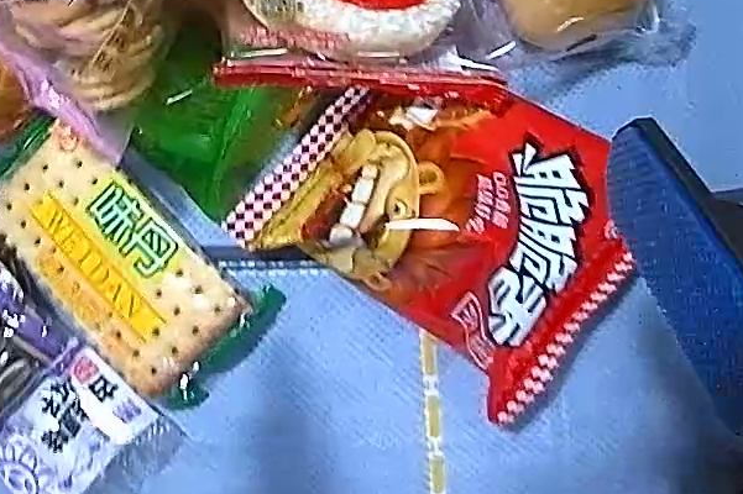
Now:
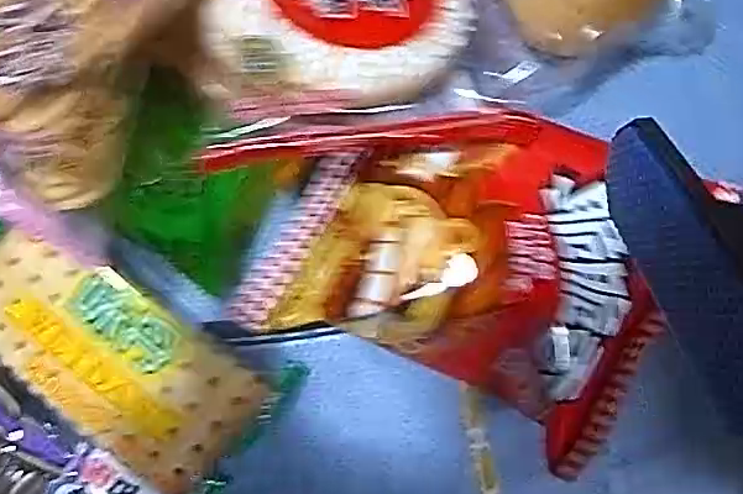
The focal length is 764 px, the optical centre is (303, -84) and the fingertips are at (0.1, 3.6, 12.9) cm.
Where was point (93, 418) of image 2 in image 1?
[88, 313]
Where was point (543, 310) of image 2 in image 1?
[497, 256]
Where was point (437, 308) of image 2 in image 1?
[400, 240]
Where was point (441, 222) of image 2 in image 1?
[413, 165]
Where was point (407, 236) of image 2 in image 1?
[382, 173]
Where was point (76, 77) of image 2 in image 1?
out of view
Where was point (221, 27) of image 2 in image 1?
out of view
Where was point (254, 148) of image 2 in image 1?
[262, 71]
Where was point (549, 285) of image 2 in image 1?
[504, 234]
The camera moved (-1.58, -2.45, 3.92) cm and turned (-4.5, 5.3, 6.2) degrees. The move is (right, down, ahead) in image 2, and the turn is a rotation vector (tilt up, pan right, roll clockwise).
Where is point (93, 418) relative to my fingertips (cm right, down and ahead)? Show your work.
In image 1: (88, 313)
Lens distortion: too large to triangulate
Depth by eye ≈ 17.5 cm
Right of the camera ≈ -5.9 cm
Down from the camera ≈ 14.1 cm
From the fingertips = (right, down, depth) − fingertips = (-5.9, 14.1, 17.5) − (0.1, 3.6, 12.9) = (-6.0, 10.5, 4.6) cm
If I closed now, would that point be between the fingertips? no
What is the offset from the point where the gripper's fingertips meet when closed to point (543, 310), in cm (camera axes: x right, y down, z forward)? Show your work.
In image 1: (497, 256)
Lens distortion: too large to triangulate
Depth by eye ≈ 16.5 cm
Right of the camera ≈ 6.0 cm
Down from the camera ≈ 9.8 cm
From the fingertips = (right, down, depth) − fingertips = (6.0, 9.8, 16.5) − (0.1, 3.6, 12.9) = (5.9, 6.2, 3.6) cm
If I closed now, would that point be between the fingertips? no
